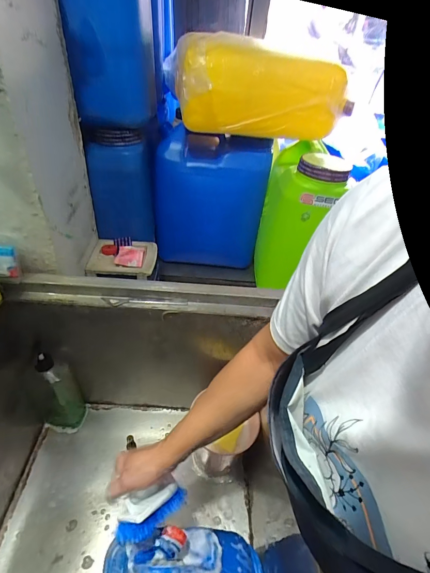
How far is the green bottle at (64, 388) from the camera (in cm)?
71.5
